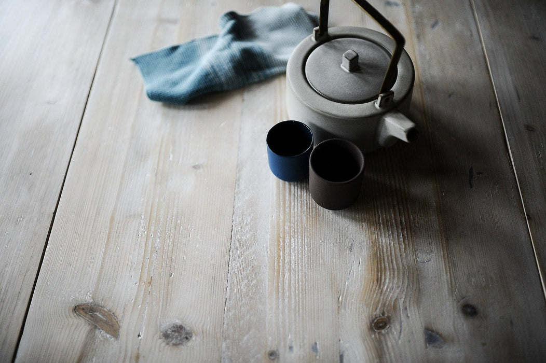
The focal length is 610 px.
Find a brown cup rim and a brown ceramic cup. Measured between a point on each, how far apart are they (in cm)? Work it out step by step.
Brown cup rim: at (346, 143), depth: about 69.3 cm
Brown ceramic cup: at (336, 173), depth: about 73.7 cm
Gap in the image plane: about 3.5 cm
Depth gap = 73.7 - 69.3 = 4.4 cm
Straight-line distance = sqrt(gap in the image plane^2 + depth gap^2) = sqrt(3.5^2 + 4.4^2) = 5.6 cm
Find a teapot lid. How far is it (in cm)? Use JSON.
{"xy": [348, 70], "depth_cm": 70.6}
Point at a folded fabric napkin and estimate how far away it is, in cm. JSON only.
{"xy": [227, 54], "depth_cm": 84.6}
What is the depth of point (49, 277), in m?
0.712
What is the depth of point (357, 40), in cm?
74.4
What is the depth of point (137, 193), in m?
0.764
